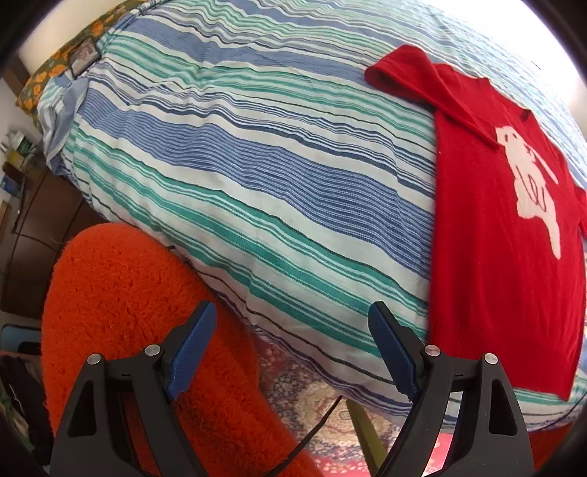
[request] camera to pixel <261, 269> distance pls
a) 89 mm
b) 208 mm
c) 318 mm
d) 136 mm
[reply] d
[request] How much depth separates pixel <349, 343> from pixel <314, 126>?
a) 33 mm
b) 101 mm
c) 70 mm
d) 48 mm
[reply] c
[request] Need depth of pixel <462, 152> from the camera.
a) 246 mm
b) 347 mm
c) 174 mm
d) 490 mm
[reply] c
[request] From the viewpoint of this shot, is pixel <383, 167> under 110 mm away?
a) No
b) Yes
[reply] a
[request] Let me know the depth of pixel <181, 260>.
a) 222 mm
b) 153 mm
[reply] b
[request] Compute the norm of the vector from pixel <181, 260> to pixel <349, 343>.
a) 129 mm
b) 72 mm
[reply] a
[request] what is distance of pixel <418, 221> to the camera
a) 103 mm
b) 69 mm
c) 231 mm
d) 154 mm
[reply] d
